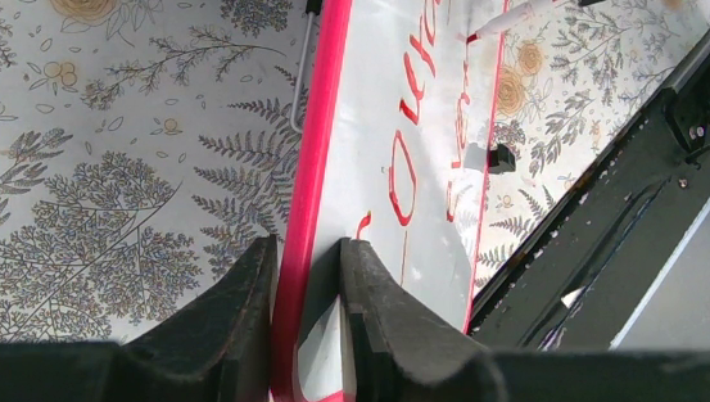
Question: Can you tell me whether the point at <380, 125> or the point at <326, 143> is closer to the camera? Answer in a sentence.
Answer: Comparing the point at <380, 125> with the point at <326, 143>, the nearer to the camera is the point at <326, 143>.

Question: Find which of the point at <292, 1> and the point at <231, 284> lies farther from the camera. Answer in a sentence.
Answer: Of the two, the point at <292, 1> and the point at <231, 284>, the farther is the point at <292, 1>.

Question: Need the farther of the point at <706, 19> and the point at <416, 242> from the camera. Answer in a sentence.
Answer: Of the point at <706, 19> and the point at <416, 242>, the one sitting further away is the point at <706, 19>.

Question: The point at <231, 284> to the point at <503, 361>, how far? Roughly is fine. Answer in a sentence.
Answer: The actual distance between the point at <231, 284> and the point at <503, 361> is close to 7 centimetres.

